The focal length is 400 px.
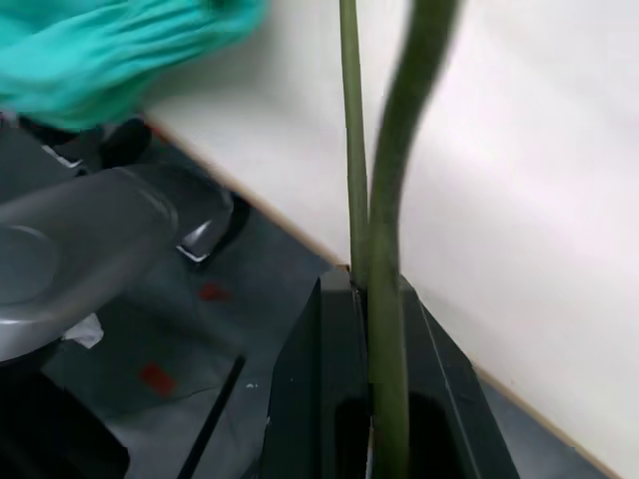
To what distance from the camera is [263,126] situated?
13.7 cm

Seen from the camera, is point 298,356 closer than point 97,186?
Yes

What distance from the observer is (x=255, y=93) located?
135 mm

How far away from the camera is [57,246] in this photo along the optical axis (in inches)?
10.03

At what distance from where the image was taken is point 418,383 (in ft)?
0.20

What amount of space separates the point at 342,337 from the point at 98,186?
1.051 ft

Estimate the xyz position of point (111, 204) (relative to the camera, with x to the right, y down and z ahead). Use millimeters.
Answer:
(-162, -29, 314)

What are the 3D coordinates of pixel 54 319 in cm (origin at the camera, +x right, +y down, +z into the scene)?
(-16.3, 5.0, 24.6)

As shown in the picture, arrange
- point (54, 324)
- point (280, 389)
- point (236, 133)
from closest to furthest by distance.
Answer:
point (280, 389) → point (236, 133) → point (54, 324)

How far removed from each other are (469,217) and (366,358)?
9.7 centimetres

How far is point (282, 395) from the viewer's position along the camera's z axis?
6.0 cm

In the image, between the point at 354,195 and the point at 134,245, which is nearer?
the point at 354,195

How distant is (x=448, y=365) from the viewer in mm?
65

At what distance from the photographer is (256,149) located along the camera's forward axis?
138 mm

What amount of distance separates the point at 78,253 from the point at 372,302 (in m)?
0.26

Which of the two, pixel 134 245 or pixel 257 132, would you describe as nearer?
pixel 257 132

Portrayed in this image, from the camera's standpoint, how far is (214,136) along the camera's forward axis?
13.7cm

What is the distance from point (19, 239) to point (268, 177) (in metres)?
0.20

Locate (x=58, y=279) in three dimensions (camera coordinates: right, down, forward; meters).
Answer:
(-0.160, 0.025, 0.245)

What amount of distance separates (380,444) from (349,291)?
26 mm

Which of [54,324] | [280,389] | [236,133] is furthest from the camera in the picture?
[54,324]

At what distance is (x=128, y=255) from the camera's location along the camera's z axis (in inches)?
11.99
